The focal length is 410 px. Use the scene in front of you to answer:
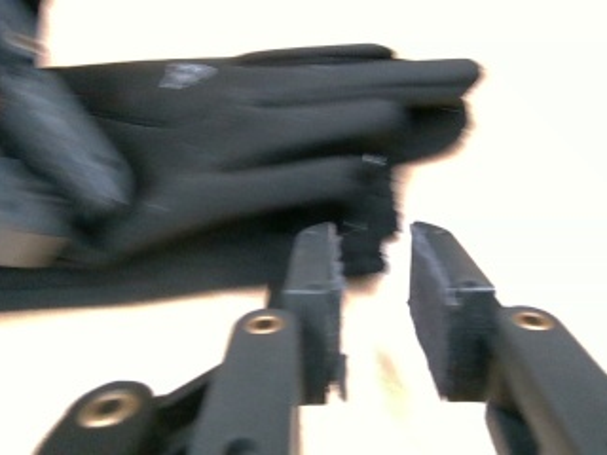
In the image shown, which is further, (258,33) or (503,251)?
(258,33)

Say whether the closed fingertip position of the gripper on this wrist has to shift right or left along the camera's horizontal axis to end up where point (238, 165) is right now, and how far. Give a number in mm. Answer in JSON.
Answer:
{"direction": "left", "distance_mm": 39}

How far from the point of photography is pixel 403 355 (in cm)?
12.1

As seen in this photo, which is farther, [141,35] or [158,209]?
[141,35]

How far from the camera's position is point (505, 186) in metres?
0.151

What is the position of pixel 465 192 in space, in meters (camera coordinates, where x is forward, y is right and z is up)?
(0.151, 0.061, 0.013)

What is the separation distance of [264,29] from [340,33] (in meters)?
0.040

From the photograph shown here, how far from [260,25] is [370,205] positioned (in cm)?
14.4

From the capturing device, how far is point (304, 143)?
0.441 ft

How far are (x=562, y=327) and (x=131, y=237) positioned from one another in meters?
0.116

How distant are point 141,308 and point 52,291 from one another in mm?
31

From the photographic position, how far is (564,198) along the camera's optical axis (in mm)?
147

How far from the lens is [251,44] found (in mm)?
212

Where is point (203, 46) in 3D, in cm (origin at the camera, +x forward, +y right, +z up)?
(21.3, -5.0, 9.2)

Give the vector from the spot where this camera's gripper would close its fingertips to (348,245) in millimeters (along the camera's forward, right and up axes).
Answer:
(13, -4, 1)

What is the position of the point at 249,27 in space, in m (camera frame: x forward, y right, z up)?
(0.219, -0.028, 0.105)

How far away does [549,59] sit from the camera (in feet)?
0.620

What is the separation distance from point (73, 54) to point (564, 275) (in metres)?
0.247

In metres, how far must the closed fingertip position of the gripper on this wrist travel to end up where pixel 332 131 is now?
0.045

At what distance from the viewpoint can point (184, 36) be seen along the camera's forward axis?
219 millimetres

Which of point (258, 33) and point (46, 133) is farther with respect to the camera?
point (258, 33)

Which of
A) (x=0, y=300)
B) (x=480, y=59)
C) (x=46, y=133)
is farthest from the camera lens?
(x=480, y=59)

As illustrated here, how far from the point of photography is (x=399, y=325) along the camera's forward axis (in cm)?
12.6

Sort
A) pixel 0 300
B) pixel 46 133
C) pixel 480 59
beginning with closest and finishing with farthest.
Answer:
pixel 46 133 → pixel 0 300 → pixel 480 59

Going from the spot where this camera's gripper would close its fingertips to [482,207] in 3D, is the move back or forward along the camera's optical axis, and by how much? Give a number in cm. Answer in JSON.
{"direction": "forward", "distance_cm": 3.6}

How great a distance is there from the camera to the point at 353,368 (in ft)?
0.395

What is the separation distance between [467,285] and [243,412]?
40 mm
